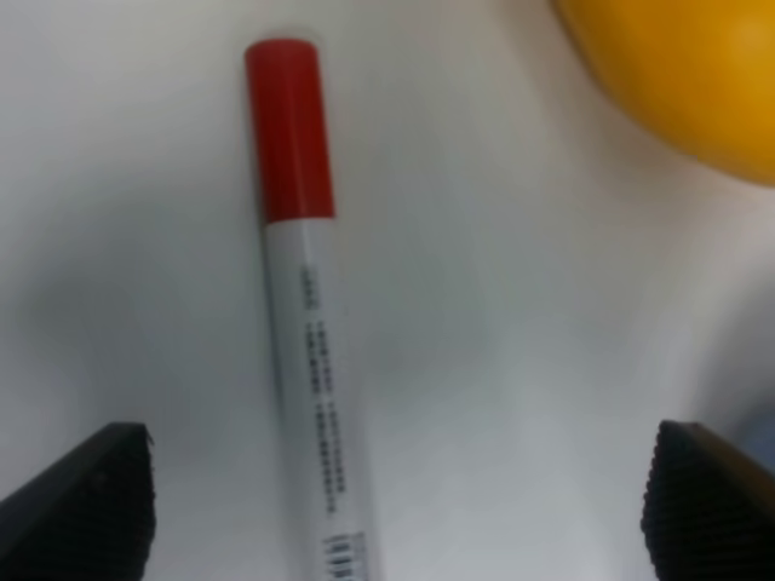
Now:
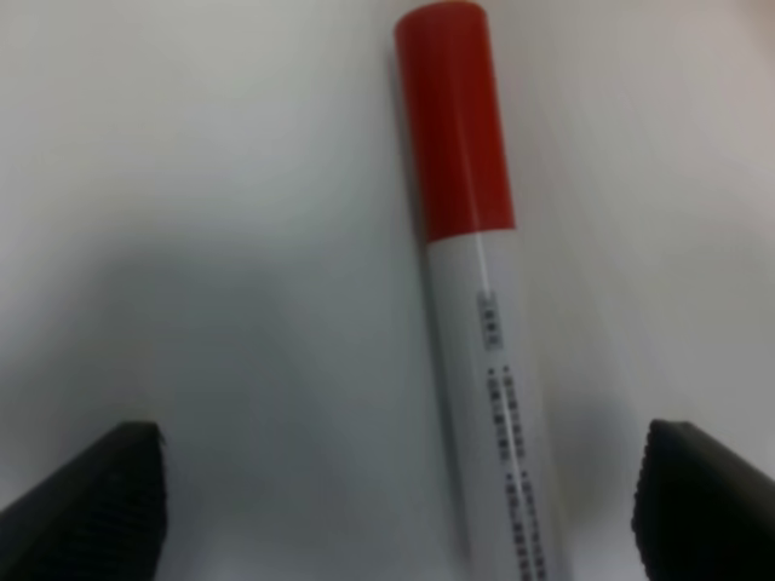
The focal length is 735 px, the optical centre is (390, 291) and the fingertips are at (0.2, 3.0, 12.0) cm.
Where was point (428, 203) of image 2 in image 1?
[267, 194]
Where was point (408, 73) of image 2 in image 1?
[254, 91]
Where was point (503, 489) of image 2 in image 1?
[313, 415]
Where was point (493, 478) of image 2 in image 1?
[306, 407]
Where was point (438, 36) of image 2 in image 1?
[279, 67]
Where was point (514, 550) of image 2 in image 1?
[319, 461]
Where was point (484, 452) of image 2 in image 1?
[301, 387]
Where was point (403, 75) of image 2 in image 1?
[251, 92]
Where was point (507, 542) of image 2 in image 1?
[314, 455]
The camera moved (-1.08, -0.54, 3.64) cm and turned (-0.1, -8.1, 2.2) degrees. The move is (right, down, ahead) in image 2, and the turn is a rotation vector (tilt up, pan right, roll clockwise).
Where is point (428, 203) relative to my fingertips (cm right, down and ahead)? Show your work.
Match in image 1: (267, 194)
Lens distortion: small
Without the rotation = (267, 194) rotated by (0.1, 8.1, -2.2) degrees = (368, 197)
Disparity in x = 368 - 428 = -60 px
Pixels from centre = 368 - 390 = -22 px
Depth = (focal length * move right - pixels from centre * move ahead) / disparity = (735 * (-1.08) - (-22) * 3.64) / (-60) = (-793.8 - (-80.08)) / (-60) = -713.72 / (-60) = 11.9 cm
Right of the camera = (x - centre x) * depth / focal length = (428 - 390) * 11.9 / 735 = 0.6 cm
Down from the camera = (y - centre y) * depth / focal length = (203 - 291) * 11.9 / 735 = -1.4 cm
From the fingertips = (right, down, depth) - fingertips = (0.6, -1.4, 11.9) - (0.2, 3.0, 12.0) = (0.4, -4.4, -0.1) cm
Would closing now pinch that exact spot? no
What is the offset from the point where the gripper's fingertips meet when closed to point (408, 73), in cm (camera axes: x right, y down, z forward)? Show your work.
Match in image 1: (254, 91)
Lens distortion: small
Without the rotation = (254, 91) rotated by (0.1, 8.1, -2.2) degrees = (352, 96)
Disparity in x = 352 - 408 = -56 px
Pixels from centre = 352 - 390 = -38 px
Depth = (focal length * move right - pixels from centre * move ahead) / disparity = (735 * (-1.08) - (-38) * 3.64) / (-56) = (-793.8 - (-138.32)) / (-56) = -655.48 / (-56) = 11.7 cm
Right of the camera = (x - centre x) * depth / focal length = (408 - 390) * 11.7 / 735 = 0.3 cm
Down from the camera = (y - centre y) * depth / focal length = (73 - 291) * 11.7 / 735 = -3.5 cm
From the fingertips = (right, down, depth) - fingertips = (0.3, -3.5, 11.7) - (0.2, 3.0, 12.0) = (0.1, -6.5, -0.3) cm
Would closing now pinch that exact spot? no
